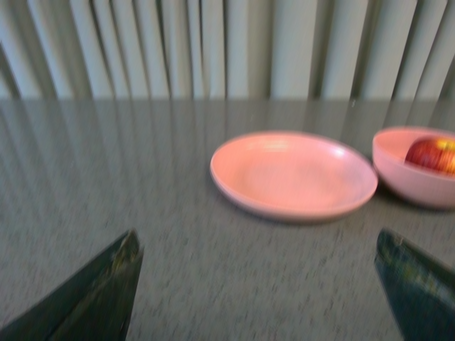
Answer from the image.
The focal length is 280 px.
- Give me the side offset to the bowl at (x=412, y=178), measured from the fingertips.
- right by 7.0 inches
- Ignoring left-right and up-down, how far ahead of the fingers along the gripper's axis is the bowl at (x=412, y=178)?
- 6.5 inches
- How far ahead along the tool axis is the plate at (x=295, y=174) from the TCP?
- 9.5 inches
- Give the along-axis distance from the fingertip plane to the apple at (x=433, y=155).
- 7.6 inches
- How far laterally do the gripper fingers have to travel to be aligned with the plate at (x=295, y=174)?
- right by 3.1 inches
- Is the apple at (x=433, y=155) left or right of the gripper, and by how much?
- right by 8.4 inches
